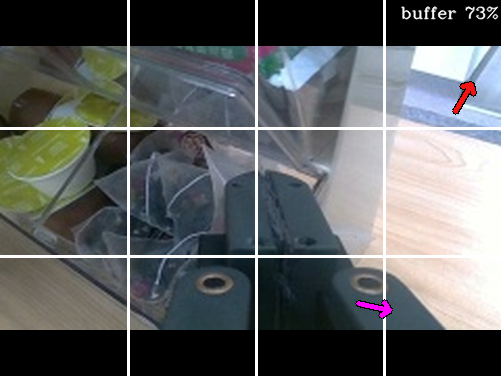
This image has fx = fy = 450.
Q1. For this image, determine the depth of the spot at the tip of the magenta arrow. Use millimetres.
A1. 68

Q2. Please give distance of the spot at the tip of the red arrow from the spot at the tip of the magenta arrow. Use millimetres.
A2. 1893

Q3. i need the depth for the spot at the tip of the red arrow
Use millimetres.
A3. 1736

